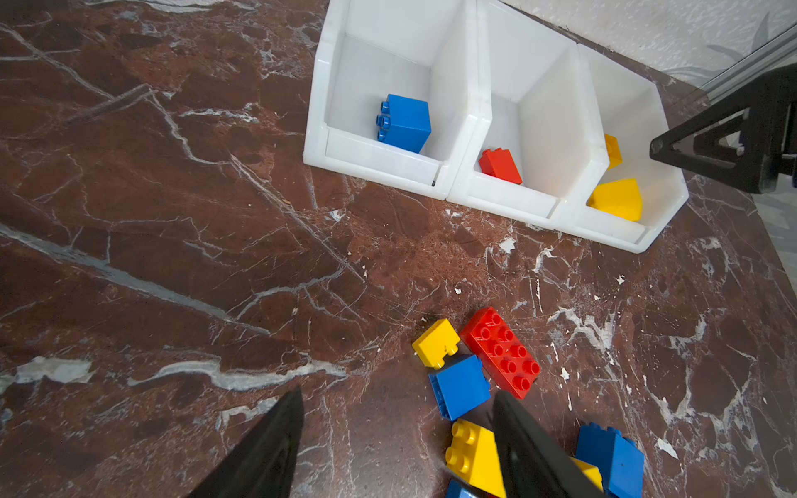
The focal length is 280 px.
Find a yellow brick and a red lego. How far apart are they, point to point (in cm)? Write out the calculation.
Yellow brick: pixel (438, 341), depth ≈ 21.8 cm
Red lego: pixel (513, 369), depth ≈ 22.6 cm
Offset in the image plane ≈ 6.6 cm
Depth offset = 22.6 - 21.8 = 0.8 cm
Distance = sqrt(offset in the image plane^2 + depth offset^2) = sqrt(6.6^2 + 0.8^2) = 6.6 cm
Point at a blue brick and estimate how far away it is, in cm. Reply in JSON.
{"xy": [402, 121], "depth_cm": 24.4}
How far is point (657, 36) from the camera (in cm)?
52.1
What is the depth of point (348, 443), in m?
0.191
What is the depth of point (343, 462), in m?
0.187
